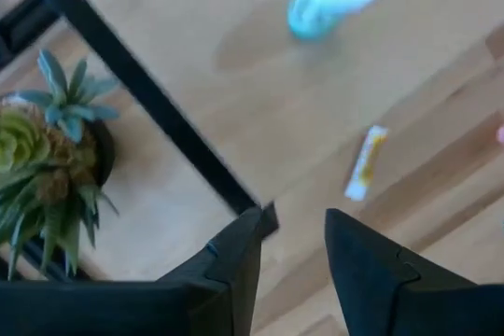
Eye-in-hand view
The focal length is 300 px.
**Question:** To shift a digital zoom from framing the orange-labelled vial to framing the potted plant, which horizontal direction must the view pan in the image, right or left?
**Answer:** left

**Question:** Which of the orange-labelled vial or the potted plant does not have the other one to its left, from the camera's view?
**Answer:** the potted plant

